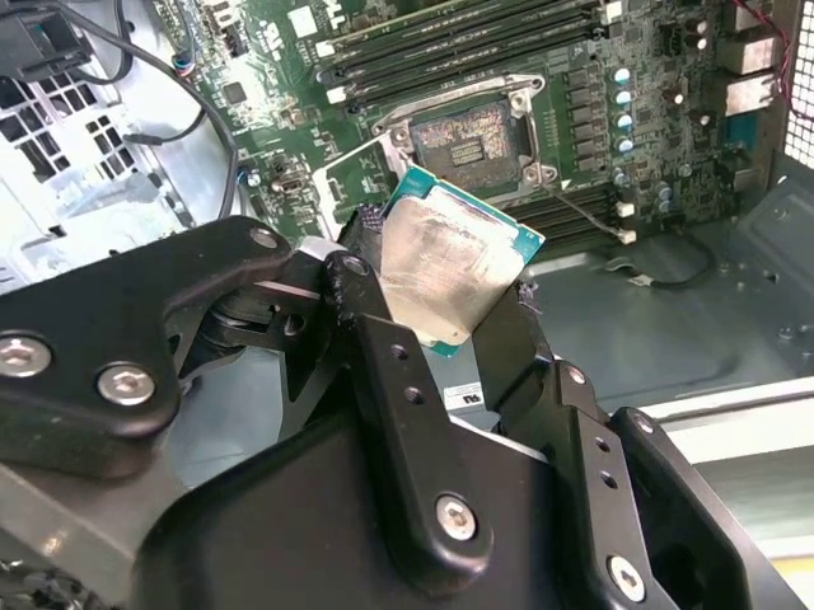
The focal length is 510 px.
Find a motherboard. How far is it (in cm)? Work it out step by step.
Pixel: (617, 107)
Opposite edges: (230, 125), (756, 125)
Apparent size = 756 - 230 = 526 px
Real size ≈ 30.5 cm
Distance from the camera = focal length × real size / apparent size = 510 × 30.5 / 526 = 29.6 cm
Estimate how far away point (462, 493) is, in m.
0.066
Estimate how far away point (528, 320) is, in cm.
13.8
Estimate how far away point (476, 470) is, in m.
0.080
